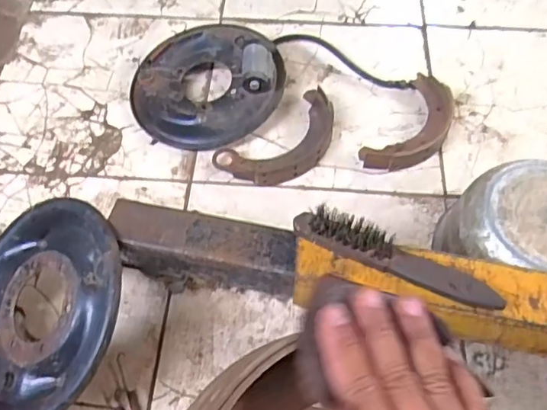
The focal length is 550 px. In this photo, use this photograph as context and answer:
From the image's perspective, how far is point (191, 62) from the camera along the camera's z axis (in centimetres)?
97.4

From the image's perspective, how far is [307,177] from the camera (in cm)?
87.8

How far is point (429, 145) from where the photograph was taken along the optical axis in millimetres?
871

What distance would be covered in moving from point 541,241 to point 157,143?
0.59 metres

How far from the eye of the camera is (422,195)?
86.6 cm

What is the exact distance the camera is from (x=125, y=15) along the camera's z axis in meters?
1.09

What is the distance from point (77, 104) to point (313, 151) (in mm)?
433

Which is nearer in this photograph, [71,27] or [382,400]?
[382,400]

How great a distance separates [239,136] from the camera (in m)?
0.90

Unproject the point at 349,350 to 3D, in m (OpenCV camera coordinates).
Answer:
(0.038, 0.073, 0.277)

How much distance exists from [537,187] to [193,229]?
445 millimetres

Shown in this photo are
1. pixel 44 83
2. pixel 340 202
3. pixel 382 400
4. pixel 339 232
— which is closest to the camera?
pixel 382 400

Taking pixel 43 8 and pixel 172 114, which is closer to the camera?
pixel 172 114

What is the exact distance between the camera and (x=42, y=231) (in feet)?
2.35

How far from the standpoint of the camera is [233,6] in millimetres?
1092

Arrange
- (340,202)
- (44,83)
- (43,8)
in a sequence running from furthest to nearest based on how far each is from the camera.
(43,8) > (44,83) > (340,202)

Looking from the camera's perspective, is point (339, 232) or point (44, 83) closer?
point (339, 232)

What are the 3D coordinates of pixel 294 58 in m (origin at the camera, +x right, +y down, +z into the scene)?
(0.038, -0.273, 1.020)

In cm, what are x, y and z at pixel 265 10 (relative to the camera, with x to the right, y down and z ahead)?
(-1.7, -38.7, 108.9)

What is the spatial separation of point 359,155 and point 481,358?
34.5 centimetres

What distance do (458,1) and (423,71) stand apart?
0.22 meters

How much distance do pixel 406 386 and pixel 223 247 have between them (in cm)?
37.5

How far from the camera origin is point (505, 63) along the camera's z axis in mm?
1009
